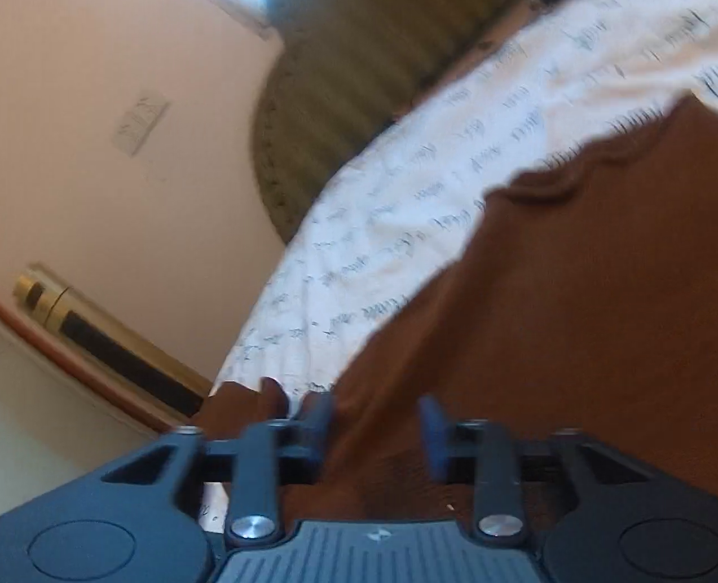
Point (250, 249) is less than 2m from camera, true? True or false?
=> True
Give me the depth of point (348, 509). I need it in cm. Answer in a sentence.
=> In this image, the depth of point (348, 509) is roughly 20.8cm.
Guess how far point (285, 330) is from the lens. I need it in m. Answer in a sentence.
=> The camera is separated from point (285, 330) by 0.452m.
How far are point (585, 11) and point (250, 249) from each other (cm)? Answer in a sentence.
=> The straight-line distance between point (585, 11) and point (250, 249) is 92.8cm.
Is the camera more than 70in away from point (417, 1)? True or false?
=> False
